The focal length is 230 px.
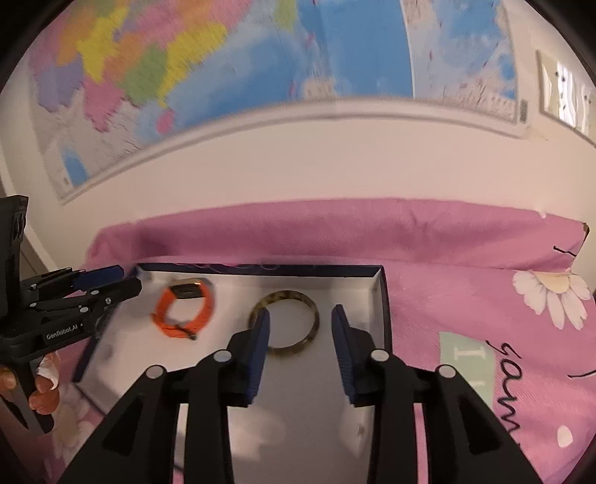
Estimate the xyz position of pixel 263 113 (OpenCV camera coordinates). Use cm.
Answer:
(-3.6, -14.7, 19.8)

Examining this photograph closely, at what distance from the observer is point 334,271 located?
0.637 feet

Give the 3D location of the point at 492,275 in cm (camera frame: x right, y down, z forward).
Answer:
(20.1, 1.9, 17.5)

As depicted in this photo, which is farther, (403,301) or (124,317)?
(124,317)

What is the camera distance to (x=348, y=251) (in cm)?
26.1

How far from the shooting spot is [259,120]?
0.668ft

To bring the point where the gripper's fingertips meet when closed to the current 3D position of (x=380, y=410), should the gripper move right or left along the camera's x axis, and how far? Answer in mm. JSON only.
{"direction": "right", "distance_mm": 22}

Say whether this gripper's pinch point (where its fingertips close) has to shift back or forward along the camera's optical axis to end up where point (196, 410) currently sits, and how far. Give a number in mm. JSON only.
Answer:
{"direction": "back", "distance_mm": 80}

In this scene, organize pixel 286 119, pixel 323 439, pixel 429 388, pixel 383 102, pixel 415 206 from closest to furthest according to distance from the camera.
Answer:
1. pixel 429 388
2. pixel 323 439
3. pixel 383 102
4. pixel 286 119
5. pixel 415 206

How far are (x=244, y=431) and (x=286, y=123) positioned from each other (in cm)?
27.4

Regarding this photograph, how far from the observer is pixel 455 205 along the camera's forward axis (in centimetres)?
21.3

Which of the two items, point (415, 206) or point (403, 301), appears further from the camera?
point (415, 206)

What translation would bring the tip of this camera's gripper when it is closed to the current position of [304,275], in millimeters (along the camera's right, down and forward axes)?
(3, -21, 73)

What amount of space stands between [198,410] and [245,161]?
24.6cm

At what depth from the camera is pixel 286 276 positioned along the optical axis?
207 millimetres

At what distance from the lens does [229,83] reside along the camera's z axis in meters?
0.176

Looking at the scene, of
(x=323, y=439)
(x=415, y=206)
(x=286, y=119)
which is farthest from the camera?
(x=415, y=206)

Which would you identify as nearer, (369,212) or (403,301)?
(403,301)

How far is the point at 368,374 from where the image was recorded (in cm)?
7.0

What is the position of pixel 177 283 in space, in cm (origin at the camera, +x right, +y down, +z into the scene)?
(-12.8, 2.7, 21.6)

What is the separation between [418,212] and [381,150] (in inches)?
3.05

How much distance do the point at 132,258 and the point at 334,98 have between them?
41.3 cm

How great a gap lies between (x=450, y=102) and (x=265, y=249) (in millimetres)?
273

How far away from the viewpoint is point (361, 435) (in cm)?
11.4

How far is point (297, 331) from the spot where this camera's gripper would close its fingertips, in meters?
0.057

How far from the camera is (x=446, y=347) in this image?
0.140 metres

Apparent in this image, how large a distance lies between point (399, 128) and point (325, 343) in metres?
0.211
